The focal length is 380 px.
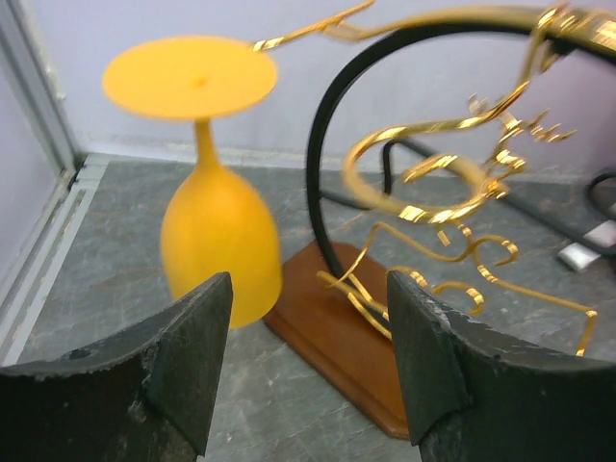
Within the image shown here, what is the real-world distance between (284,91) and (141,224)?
231 millimetres

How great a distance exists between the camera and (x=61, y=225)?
436mm

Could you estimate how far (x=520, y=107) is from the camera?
0.481 m

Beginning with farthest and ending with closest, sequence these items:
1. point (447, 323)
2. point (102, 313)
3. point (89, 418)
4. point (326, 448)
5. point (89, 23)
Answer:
1. point (89, 23)
2. point (102, 313)
3. point (326, 448)
4. point (447, 323)
5. point (89, 418)

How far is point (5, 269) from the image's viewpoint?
1.327 feet

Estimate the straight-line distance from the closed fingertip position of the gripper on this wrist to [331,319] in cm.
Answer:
22.1

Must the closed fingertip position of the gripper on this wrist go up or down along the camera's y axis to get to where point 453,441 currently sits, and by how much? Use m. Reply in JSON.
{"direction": "down", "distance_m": 0.026}

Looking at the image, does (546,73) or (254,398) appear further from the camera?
(546,73)

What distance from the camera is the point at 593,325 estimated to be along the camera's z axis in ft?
1.325

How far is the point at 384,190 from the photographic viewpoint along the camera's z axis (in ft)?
0.889

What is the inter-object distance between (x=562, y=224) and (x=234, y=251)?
48.3 cm

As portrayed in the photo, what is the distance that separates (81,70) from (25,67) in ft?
0.173

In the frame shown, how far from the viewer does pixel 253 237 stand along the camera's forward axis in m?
0.235

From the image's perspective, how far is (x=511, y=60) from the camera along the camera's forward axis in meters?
0.437

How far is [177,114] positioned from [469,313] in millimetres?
353

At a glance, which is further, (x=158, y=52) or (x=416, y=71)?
(x=416, y=71)

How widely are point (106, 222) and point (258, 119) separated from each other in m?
0.221

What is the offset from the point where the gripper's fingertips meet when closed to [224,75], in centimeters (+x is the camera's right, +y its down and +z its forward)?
(-3.8, -8.9, 1.9)

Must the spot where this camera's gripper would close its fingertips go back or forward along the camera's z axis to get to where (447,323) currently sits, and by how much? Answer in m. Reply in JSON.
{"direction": "back", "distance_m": 0.058}

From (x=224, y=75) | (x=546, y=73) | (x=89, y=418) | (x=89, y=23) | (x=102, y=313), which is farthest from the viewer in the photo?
(x=546, y=73)

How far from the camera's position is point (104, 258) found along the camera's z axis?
39.0cm

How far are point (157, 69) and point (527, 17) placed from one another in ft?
0.542

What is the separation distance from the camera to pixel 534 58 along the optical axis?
0.552 feet

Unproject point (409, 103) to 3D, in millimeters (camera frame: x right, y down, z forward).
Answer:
(121, -160, 472)

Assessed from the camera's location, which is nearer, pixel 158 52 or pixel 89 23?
pixel 158 52

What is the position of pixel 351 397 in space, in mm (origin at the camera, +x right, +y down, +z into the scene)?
(32, 142, 317)

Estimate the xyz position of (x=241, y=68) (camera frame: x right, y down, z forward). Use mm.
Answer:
(-33, -74, 171)
